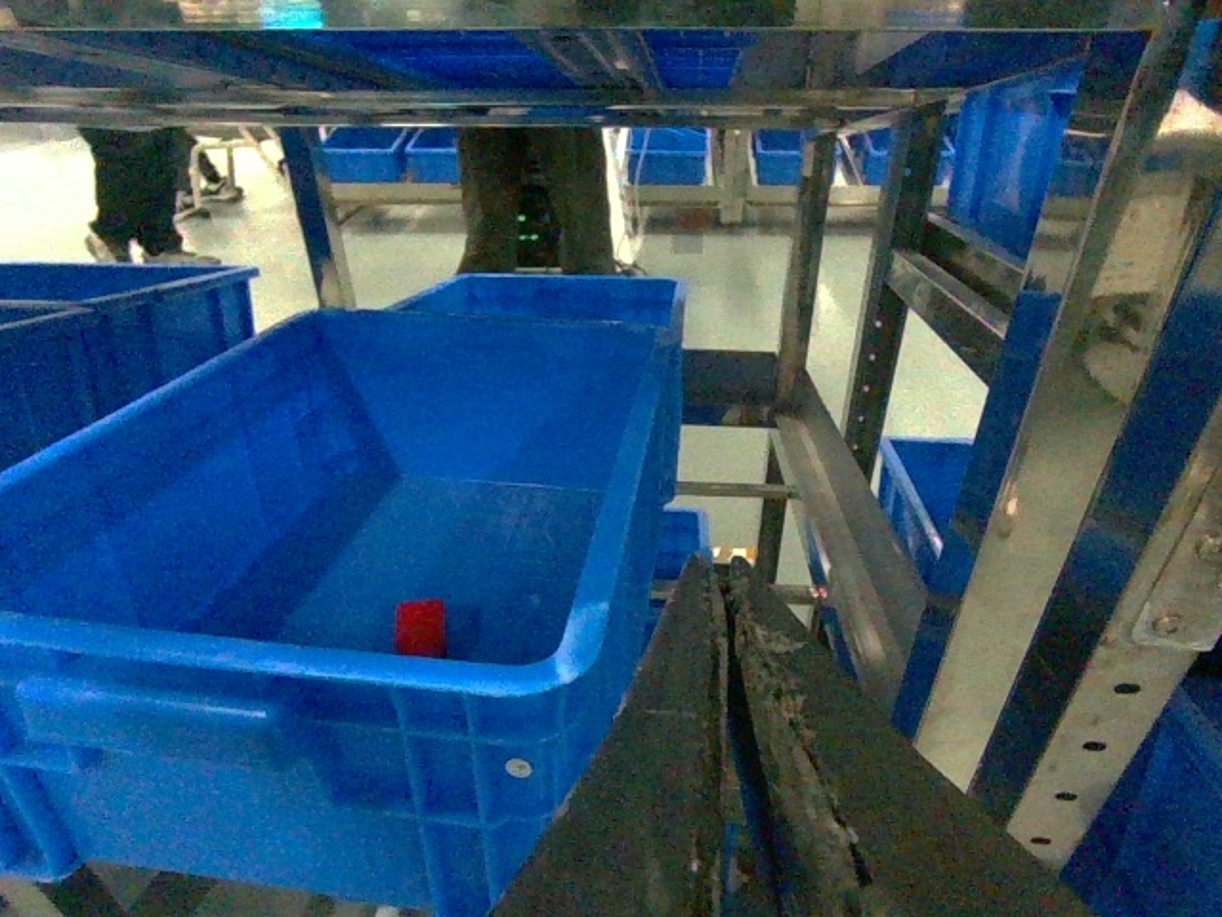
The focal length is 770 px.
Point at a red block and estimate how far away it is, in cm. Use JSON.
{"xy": [419, 627], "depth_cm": 49.4}
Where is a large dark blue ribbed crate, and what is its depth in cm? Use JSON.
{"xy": [289, 669], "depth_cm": 26.4}
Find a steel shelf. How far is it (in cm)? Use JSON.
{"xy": [1108, 574], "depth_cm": 37.0}
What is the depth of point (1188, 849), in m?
0.497
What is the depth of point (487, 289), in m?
1.054
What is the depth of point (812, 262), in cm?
100.2
